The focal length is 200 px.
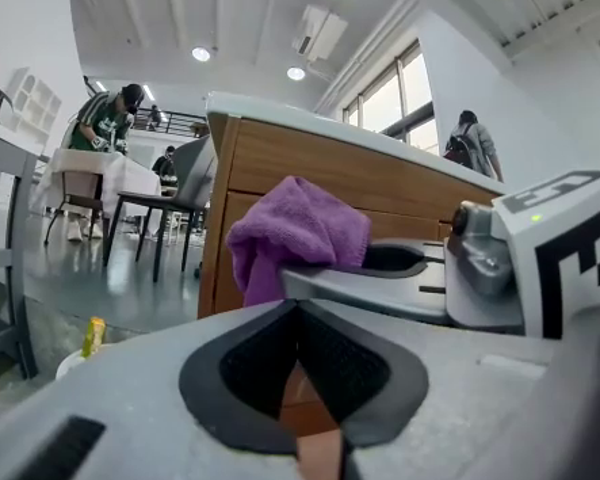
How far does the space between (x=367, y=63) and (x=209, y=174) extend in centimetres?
531.3

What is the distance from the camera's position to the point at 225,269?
0.178 m

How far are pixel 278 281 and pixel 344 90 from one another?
6.528 m

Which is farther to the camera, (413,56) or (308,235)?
(413,56)

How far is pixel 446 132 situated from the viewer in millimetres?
2340

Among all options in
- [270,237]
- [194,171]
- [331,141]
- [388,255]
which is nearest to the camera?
[270,237]

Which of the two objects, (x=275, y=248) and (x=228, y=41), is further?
(x=228, y=41)

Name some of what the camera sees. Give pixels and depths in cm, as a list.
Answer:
- cloth (290, 231): 12.1 cm

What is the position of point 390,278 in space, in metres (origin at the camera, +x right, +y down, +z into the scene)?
(0.048, 0.022, 0.106)

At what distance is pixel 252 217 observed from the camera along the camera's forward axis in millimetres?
123

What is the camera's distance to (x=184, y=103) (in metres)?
5.126

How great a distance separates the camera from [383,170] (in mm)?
222

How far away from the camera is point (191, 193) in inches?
40.16

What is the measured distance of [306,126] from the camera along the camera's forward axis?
189 mm

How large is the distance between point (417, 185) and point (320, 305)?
0.223 metres

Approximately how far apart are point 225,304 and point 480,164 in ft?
6.057

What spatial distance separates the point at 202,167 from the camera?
101.2 cm

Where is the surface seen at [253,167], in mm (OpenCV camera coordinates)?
(-43, -66, 177)
